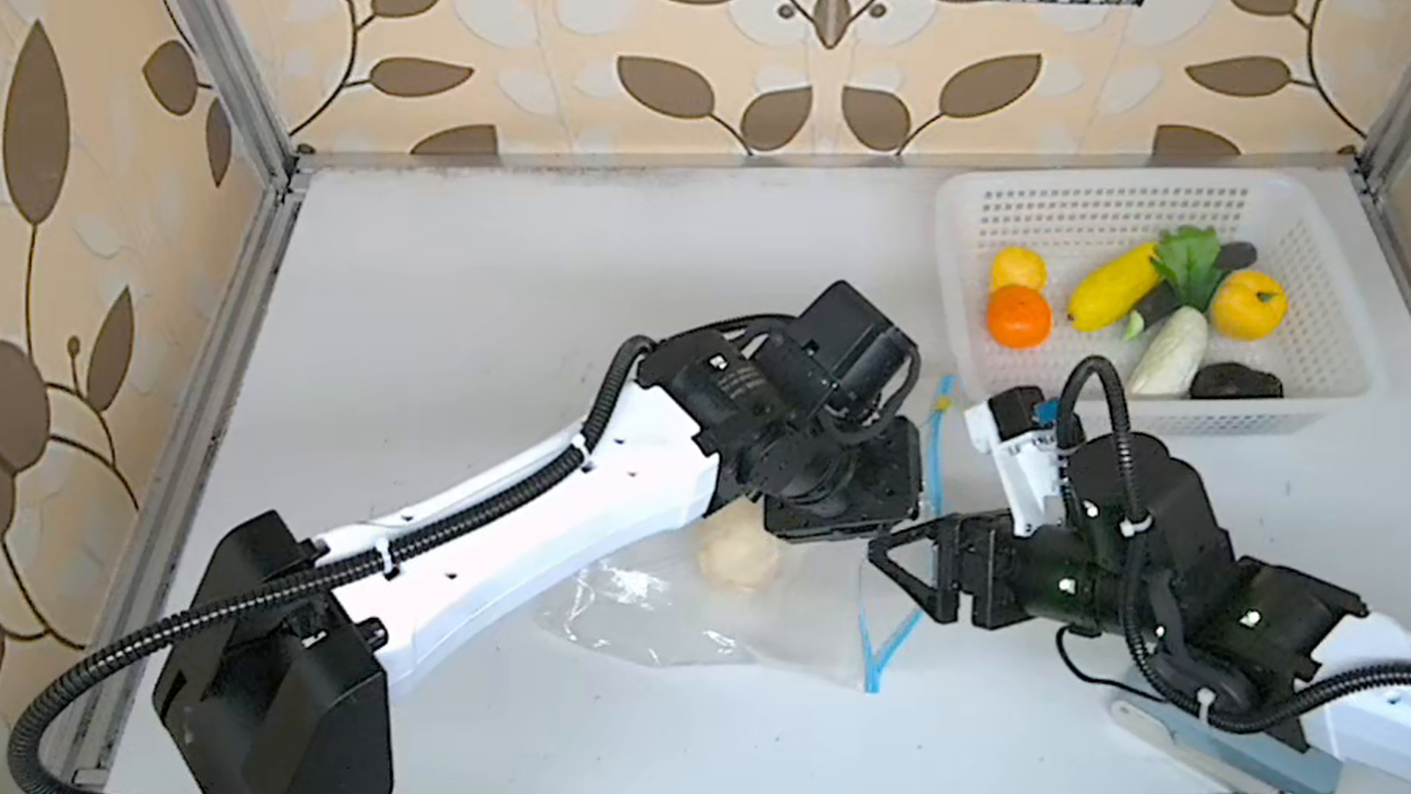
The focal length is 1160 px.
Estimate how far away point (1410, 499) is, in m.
0.981
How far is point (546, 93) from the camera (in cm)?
119.8
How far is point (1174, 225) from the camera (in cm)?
108.5
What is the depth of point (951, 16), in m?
1.127
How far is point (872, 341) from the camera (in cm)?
62.9
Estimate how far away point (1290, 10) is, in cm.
111.8
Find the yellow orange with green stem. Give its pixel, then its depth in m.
(1251, 304), 1.042 m
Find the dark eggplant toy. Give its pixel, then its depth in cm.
(1218, 378), 99.0 cm
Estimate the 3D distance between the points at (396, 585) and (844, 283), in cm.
28.4
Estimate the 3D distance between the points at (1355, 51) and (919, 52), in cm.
43.6
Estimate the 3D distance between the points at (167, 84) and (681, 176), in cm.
49.5
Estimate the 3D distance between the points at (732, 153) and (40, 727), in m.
0.925
